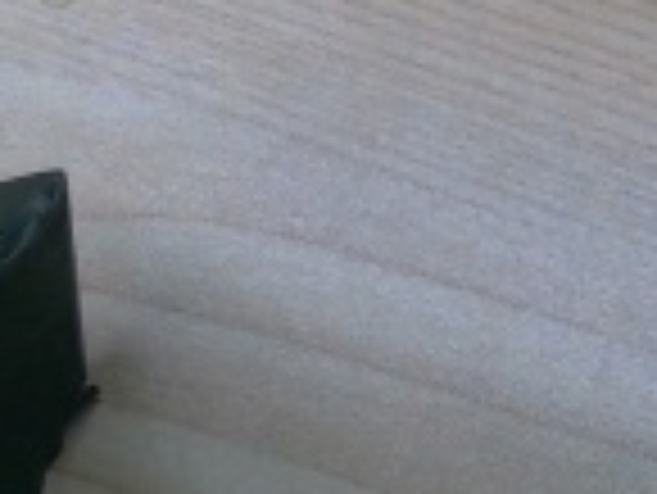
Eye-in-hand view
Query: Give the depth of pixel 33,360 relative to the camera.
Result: 3.2 inches
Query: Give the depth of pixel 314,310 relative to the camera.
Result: 4.2 inches
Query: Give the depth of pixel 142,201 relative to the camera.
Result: 4.4 inches
